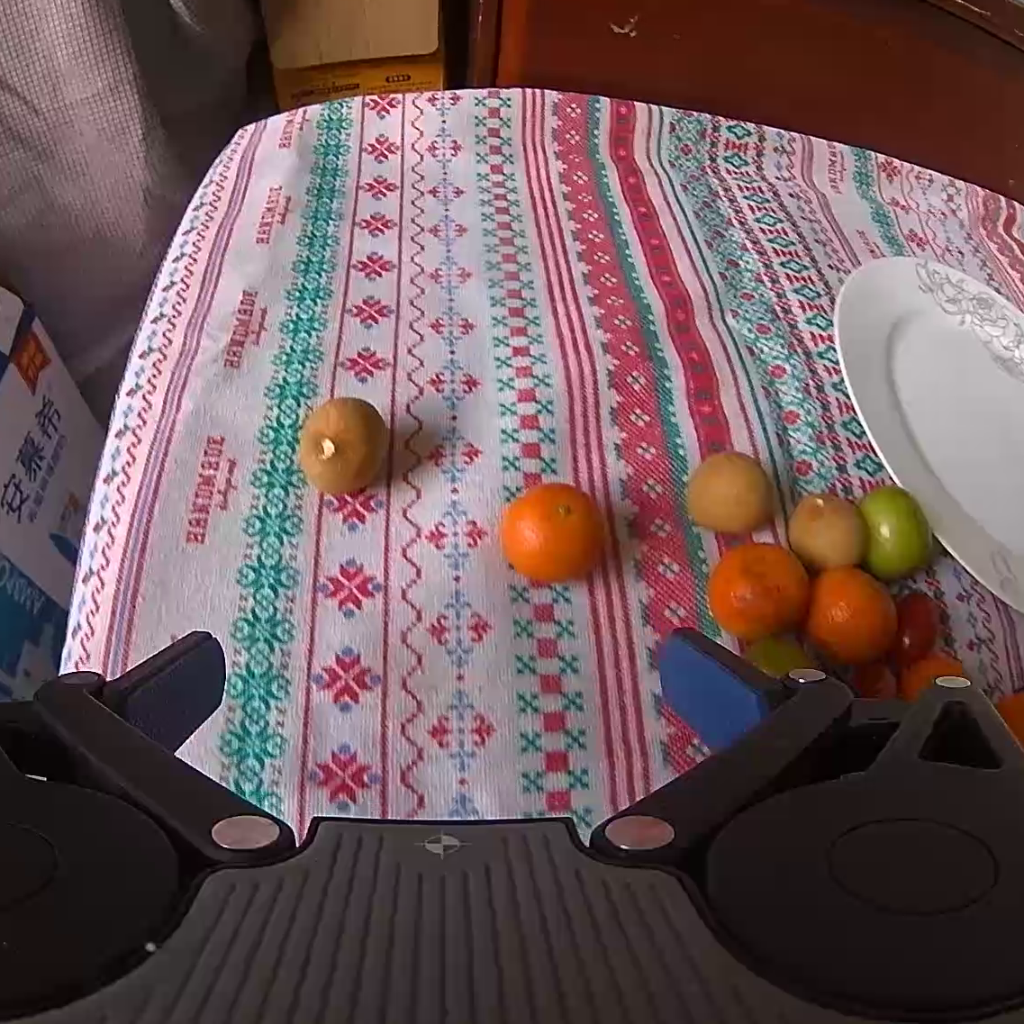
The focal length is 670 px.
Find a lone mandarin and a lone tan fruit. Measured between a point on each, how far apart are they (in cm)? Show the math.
Lone mandarin: at (552, 530), depth ≈ 18.8 cm
Lone tan fruit: at (345, 444), depth ≈ 20.0 cm
Difference in the image plane ≈ 6.5 cm
Depth difference = 20.0 − 18.8 = 1.2 cm
Distance = √(difference in the image plane² + depth difference²) = √(6.5² + 1.2²) = 6.6 cm
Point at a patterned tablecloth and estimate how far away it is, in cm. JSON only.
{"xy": [533, 258], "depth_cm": 28.1}
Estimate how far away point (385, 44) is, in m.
0.402
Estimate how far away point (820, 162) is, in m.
0.326
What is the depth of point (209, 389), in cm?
23.3
